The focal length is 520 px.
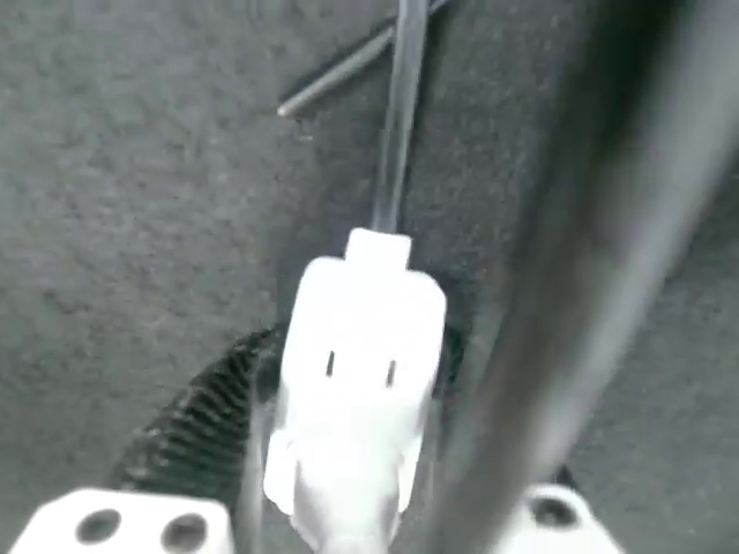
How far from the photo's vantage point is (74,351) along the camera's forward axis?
0.431ft

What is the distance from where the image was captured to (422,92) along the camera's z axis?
95 millimetres

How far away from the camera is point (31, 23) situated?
9.0cm

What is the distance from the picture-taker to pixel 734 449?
0.485ft

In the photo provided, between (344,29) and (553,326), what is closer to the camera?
(344,29)

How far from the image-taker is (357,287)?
0.102 meters

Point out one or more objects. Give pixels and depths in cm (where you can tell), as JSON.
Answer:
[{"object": "black cord", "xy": [393, 128]}, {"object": "white socket", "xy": [361, 381], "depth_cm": 10.2}]

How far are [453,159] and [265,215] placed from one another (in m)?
0.040

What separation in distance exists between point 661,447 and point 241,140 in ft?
0.454

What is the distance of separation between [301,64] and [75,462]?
13.5 centimetres

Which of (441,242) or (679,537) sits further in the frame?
(679,537)

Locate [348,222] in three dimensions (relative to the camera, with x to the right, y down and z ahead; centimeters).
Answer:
(-0.3, -1.0, 11.0)

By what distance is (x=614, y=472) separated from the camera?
0.154 metres

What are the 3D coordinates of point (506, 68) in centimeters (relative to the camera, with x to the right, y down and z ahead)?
(2.5, -3.6, 9.2)

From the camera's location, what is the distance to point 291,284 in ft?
0.389

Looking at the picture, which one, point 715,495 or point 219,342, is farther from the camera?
point 715,495

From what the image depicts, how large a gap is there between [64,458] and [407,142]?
0.138 metres

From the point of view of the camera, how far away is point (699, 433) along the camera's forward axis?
0.144 metres
